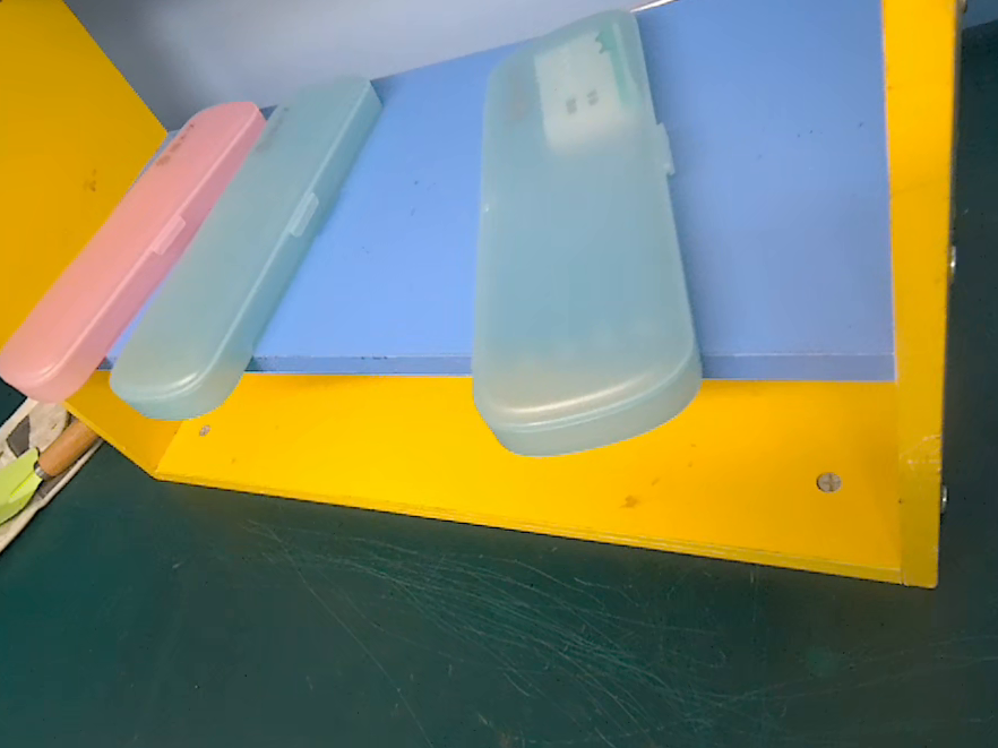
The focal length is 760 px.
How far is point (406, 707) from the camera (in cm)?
38.9
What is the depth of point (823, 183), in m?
0.27
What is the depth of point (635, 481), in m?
0.40
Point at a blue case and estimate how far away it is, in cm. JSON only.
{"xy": [189, 347], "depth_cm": 36.0}
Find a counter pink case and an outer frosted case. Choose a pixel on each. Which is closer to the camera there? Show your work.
Counter pink case: at (84, 315), depth ~ 42.9 cm
Outer frosted case: at (582, 310), depth ~ 26.3 cm
Depths: 26.3 < 42.9
Closer: outer frosted case
